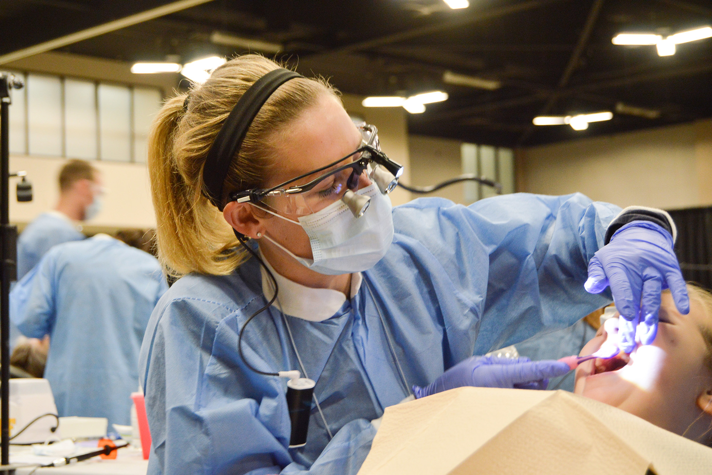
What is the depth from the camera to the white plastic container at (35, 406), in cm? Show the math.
Edges: (33, 378), (33, 443)
True size across the view ≈ 20.5 cm
Apparent size = 443 − 378 = 65 px
Focal length ≈ 660 px
Distance from the camera = focal length × true size / apparent size = 660 × 20.5 / 65 = 208.2 cm
